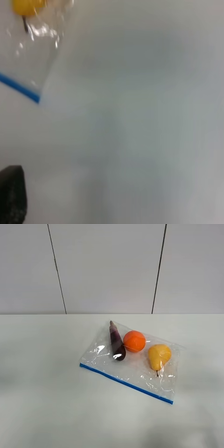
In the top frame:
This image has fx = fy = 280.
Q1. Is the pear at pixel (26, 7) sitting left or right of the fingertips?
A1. Left

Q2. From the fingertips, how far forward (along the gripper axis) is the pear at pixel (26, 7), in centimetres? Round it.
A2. 30 cm

